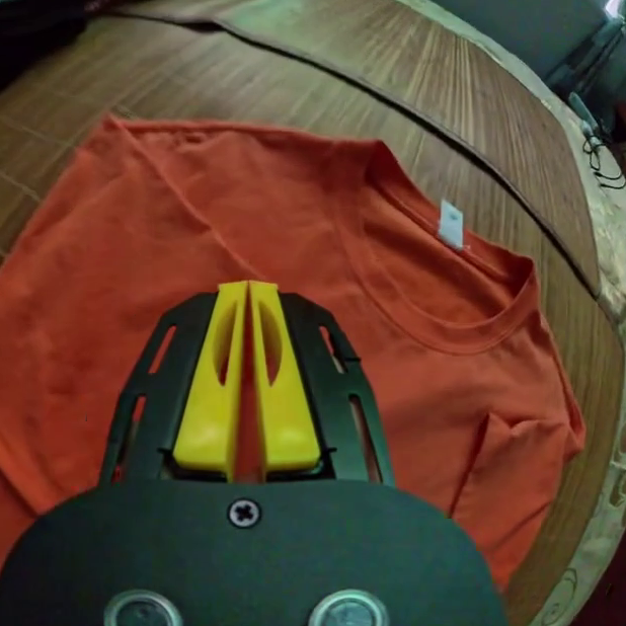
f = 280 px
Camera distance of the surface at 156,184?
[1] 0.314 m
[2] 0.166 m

[2]

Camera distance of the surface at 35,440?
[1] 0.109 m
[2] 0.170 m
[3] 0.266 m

[1]

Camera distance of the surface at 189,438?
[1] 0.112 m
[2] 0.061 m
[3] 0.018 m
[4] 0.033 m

[2]

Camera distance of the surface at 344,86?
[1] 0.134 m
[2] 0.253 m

[2]

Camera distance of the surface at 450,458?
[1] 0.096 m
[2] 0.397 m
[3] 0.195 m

[3]

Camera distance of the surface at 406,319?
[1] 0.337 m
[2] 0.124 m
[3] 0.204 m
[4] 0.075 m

[3]

